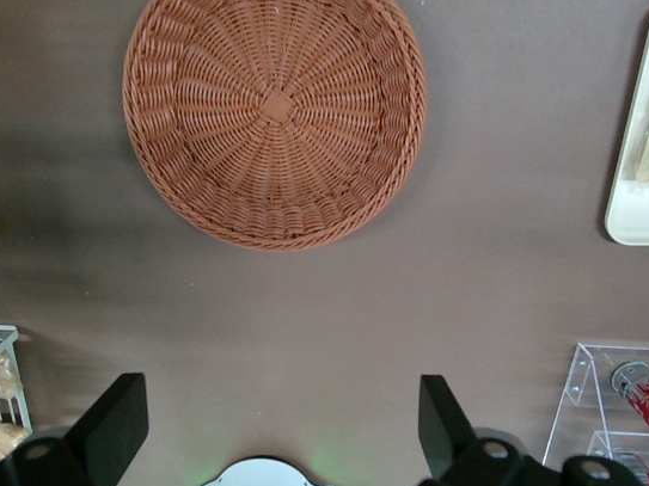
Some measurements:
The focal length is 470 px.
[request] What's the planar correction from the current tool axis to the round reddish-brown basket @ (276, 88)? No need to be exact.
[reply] left 3 cm and up 15 cm
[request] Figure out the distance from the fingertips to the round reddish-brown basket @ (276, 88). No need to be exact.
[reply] 38 cm
